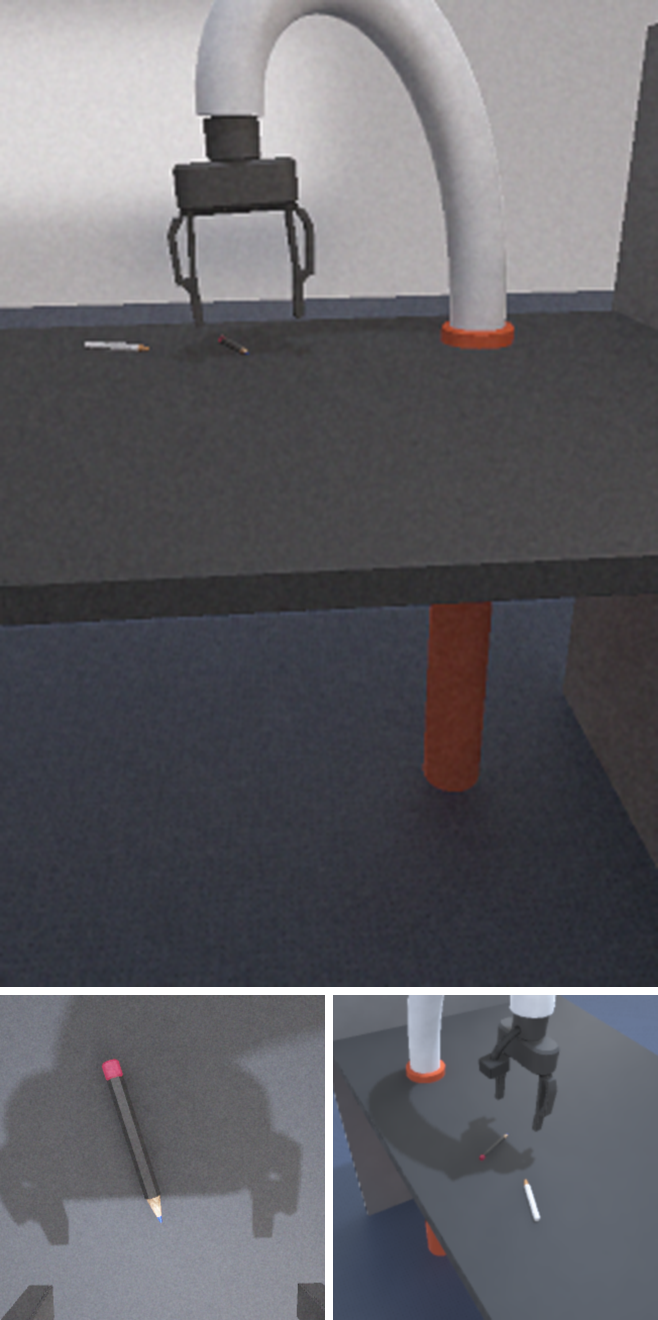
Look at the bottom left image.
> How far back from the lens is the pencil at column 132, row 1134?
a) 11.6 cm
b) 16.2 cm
b) 16.2 cm
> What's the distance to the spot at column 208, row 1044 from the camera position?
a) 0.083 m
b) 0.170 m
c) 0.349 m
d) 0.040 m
b) 0.170 m
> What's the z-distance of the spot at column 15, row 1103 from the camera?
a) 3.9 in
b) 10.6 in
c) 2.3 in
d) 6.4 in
d) 6.4 in
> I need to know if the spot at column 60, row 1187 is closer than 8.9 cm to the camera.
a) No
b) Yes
a) No
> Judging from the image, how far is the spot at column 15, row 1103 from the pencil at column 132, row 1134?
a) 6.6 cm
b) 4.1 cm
a) 6.6 cm
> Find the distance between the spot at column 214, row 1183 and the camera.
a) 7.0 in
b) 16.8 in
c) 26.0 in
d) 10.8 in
a) 7.0 in
